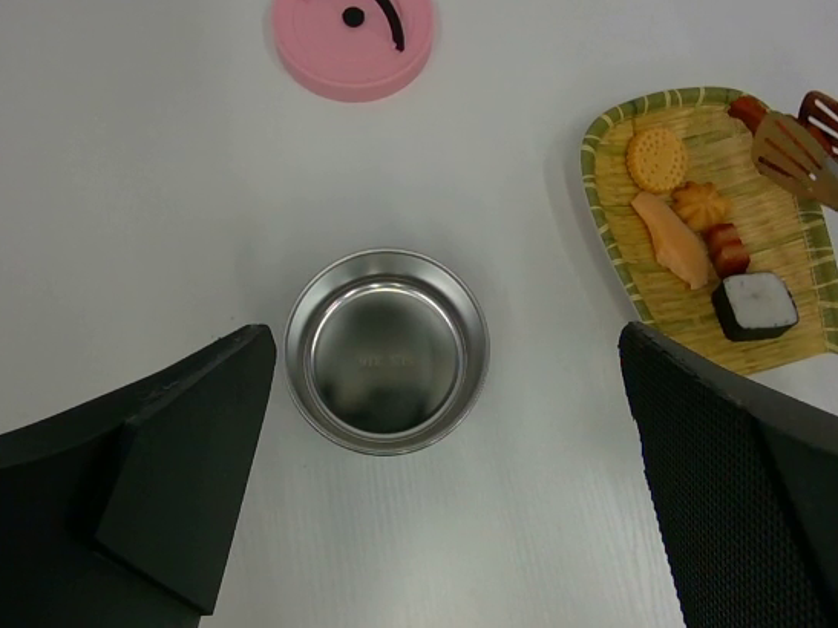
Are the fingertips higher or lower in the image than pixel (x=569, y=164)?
Lower.

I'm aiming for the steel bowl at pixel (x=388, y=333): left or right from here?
Left.

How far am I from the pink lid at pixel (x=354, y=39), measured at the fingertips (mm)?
353 mm.

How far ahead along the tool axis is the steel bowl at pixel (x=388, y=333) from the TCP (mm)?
136 mm.

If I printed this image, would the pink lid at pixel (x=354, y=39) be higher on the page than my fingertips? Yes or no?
Yes.

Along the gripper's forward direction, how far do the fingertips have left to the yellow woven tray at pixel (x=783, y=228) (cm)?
21.5 cm.

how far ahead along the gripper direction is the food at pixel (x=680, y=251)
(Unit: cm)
19.3 cm.

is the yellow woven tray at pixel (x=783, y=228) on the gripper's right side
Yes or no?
Yes.

